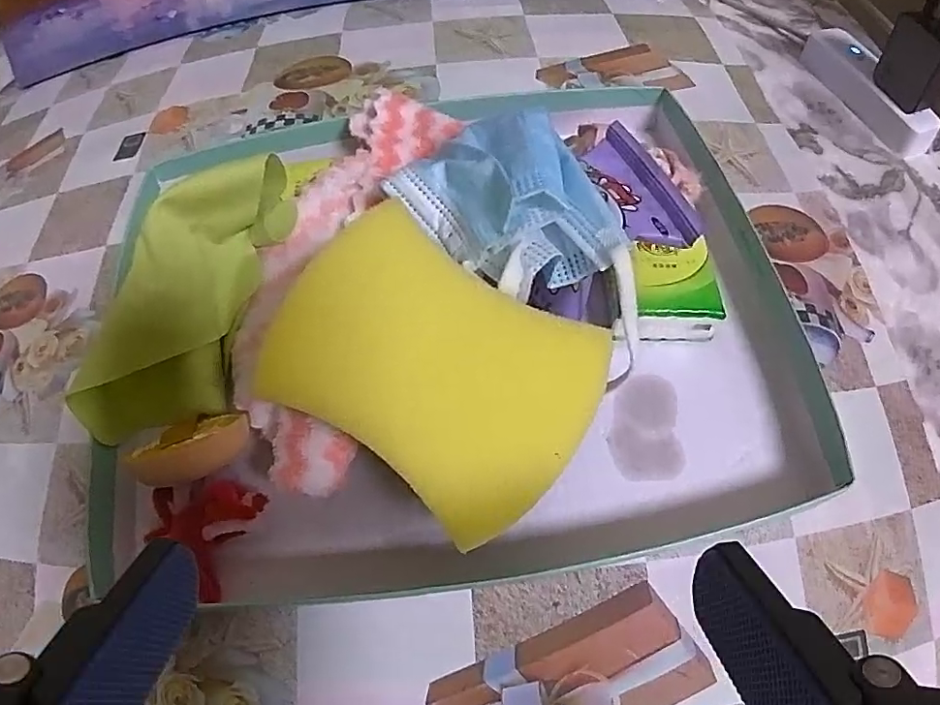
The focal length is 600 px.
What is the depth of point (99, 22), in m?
0.393
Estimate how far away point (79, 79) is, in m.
0.411
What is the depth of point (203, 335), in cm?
23.0
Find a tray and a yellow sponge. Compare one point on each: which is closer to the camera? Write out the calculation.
Tray: pixel (760, 435), depth ≈ 22.1 cm
Yellow sponge: pixel (475, 390), depth ≈ 16.2 cm
Depths: 16.2 < 22.1
Closer: yellow sponge
